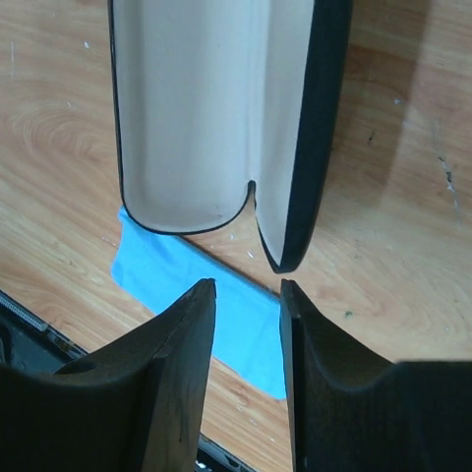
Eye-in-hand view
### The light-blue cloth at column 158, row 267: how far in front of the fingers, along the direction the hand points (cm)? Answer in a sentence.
Along the tool axis, the light-blue cloth at column 158, row 267 sits beyond the tool tip by 7.3 centimetres.

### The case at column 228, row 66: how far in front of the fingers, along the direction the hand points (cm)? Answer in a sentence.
Along the tool axis, the case at column 228, row 66 sits beyond the tool tip by 10.1 centimetres.

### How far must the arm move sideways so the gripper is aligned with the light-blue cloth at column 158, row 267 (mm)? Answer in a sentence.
The left/right gap between the gripper fingers and the light-blue cloth at column 158, row 267 measures 60 millimetres left.

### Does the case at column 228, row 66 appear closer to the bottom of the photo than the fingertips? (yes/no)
No.

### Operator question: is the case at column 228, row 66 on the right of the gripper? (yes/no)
No.

